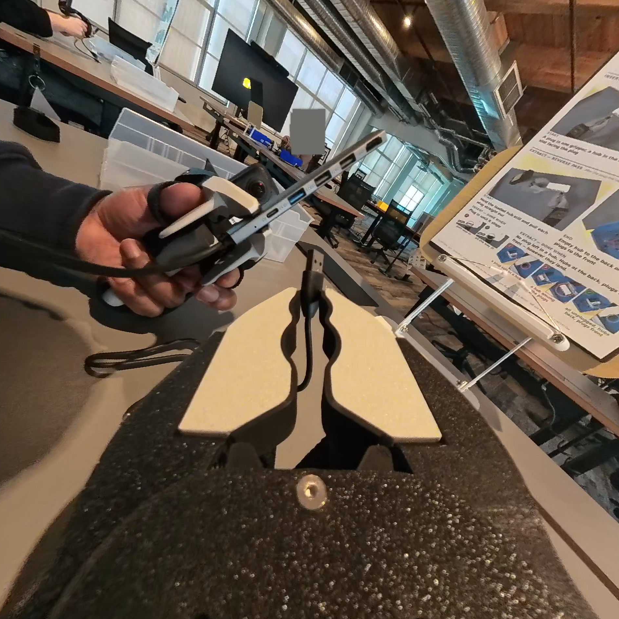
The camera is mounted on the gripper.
Is the grey table seen at column 40, row 401 nearer the camera than the printed instruction board seen at column 538, row 211 is? (Y/N)
Y.

Nearer to camera: the spot at pixel column 500, row 68, or the metal connector seen at column 315, row 261?
The metal connector seen at column 315, row 261.

The slim grey hub seen at column 311, row 191 or the spot at pixel column 457, row 442, which one's closer?
The spot at pixel column 457, row 442.

Has the spot at pixel column 534, row 232 got more than 1 meter of space between it and the camera? (Y/N)
N.

How much is the distance from the spot at pixel column 393, row 217 to the grey table seen at column 40, row 401? No need to be exact.
Approximately 4.62 meters.

Depth of the white stand seen at column 498, row 310 from the viewer? No need to be exact.
Approximately 0.40 meters.

How far apart are the metal connector seen at column 315, row 261 and the slim grey hub seen at column 311, row 191 in real space, point to point? No need to be exact.
Approximately 0.06 meters.

